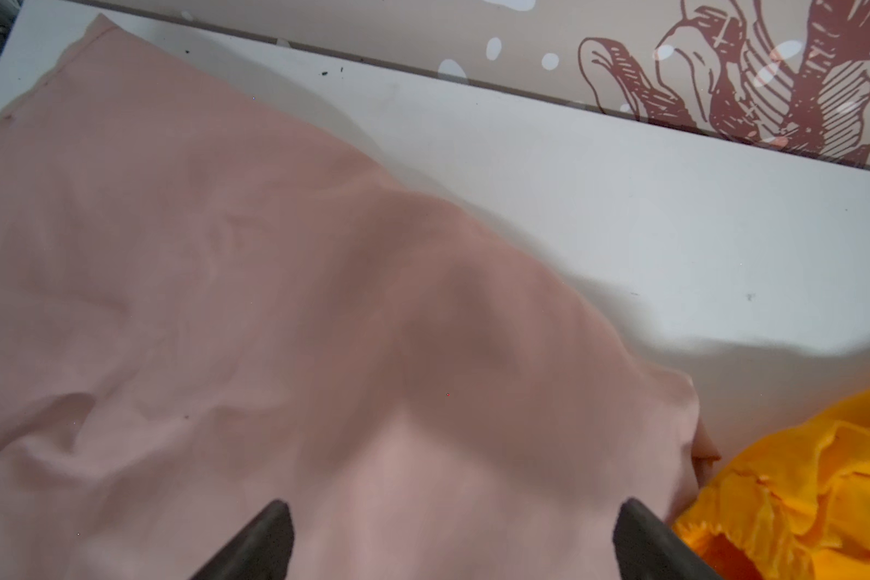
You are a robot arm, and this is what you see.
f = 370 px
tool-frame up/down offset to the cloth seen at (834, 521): Down by 0.048 meters.
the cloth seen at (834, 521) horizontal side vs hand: Right.
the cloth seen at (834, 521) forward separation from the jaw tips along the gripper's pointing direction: 0.031 meters.
